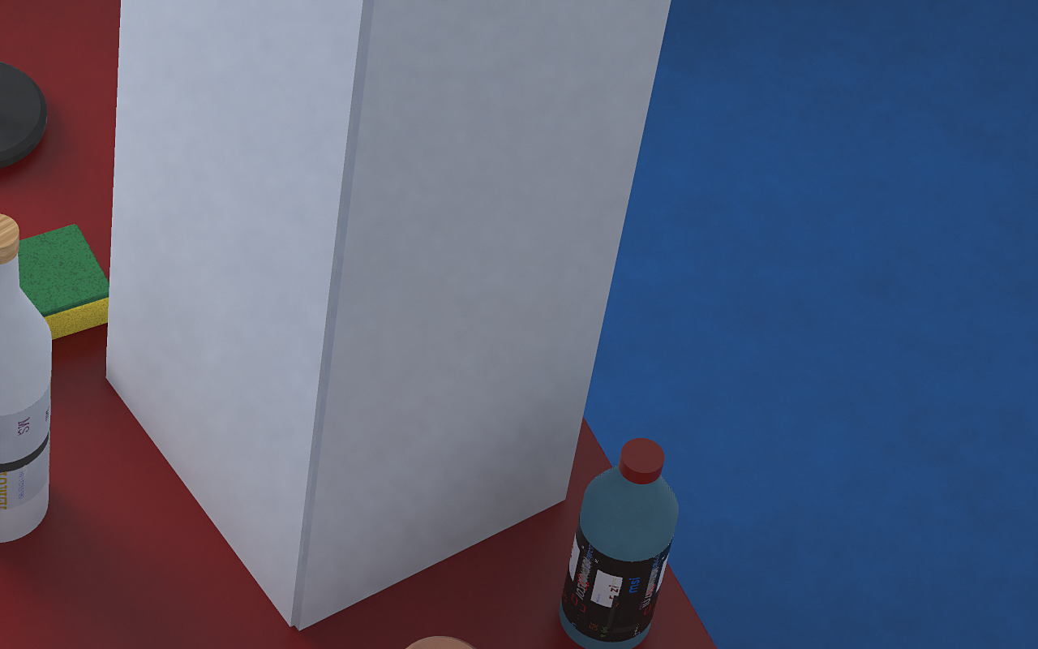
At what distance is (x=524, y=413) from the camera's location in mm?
2495

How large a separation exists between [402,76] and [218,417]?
0.460m

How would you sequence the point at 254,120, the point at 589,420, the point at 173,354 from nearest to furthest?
the point at 254,120 < the point at 173,354 < the point at 589,420

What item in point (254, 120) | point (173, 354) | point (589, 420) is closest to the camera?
point (254, 120)

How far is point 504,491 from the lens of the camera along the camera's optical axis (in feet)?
8.408

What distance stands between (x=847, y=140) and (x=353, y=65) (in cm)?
206.8

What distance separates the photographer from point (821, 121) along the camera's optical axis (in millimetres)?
4107

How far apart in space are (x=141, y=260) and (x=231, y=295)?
0.138 metres

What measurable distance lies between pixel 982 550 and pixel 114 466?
1.392 meters

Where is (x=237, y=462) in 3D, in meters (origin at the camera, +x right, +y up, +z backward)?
(-0.198, -0.096, -2.491)

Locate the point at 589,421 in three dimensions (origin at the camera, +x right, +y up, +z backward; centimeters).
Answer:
(7.5, -10.3, -379.1)

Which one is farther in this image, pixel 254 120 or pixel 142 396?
pixel 142 396

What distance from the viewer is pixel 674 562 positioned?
12.097 ft

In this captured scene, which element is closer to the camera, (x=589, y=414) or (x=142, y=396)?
(x=142, y=396)

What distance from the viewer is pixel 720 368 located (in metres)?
3.858

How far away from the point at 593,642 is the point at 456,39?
59.0cm

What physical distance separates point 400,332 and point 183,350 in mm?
240

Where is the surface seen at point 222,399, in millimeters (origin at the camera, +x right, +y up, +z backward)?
(-206, -52, -2468)

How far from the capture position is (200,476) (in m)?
2.564

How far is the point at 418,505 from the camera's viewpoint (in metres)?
2.501

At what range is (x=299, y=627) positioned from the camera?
99.43 inches

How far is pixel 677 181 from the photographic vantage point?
158.37 inches
